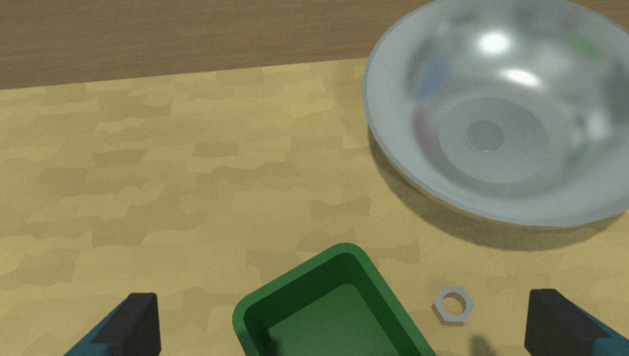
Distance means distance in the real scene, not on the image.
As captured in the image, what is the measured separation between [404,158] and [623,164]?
12.6cm

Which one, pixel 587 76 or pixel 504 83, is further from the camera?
pixel 504 83

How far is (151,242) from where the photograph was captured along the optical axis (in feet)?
0.96

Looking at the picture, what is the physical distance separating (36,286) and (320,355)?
0.18 metres

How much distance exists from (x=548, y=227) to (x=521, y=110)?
0.12 metres

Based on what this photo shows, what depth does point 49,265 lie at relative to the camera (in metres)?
0.29

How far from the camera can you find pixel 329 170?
310mm

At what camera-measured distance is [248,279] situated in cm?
27.4

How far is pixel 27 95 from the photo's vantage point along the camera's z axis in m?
0.37

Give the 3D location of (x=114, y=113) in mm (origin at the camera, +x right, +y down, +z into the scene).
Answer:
(-155, -50, 352)

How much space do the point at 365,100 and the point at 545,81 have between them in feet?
0.47

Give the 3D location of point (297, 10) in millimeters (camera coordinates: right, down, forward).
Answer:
(-59, -590, 1600)

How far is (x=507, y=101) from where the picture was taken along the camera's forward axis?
32.3 centimetres

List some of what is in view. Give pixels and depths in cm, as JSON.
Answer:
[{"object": "bowl", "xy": [518, 87], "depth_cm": 32.6}, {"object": "nut", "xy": [460, 297], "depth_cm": 25.2}]

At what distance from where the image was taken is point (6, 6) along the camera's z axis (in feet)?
5.74

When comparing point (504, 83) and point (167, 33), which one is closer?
point (504, 83)

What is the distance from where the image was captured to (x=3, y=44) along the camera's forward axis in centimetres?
163.2
